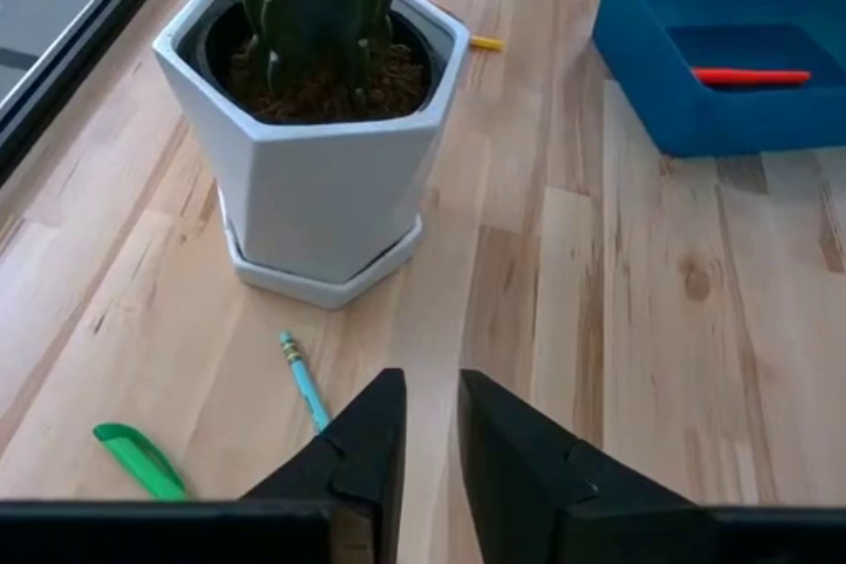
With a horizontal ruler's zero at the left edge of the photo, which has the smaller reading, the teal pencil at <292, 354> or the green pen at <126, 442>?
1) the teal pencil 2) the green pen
2
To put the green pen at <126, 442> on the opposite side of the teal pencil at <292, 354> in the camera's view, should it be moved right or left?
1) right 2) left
1
